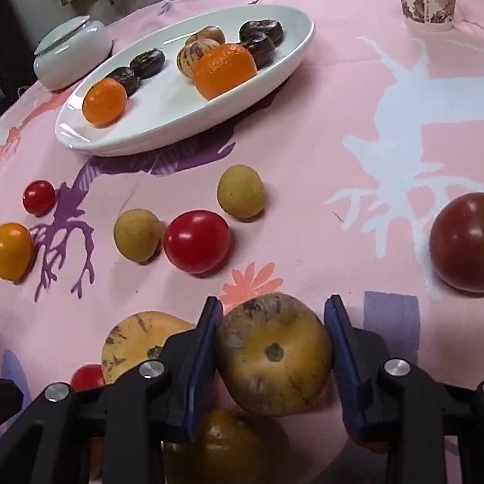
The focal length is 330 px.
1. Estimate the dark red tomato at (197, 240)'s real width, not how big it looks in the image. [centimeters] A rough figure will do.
Probably around 3 centimetres.
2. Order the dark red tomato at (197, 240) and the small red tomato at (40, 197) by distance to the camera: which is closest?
The dark red tomato, I think.
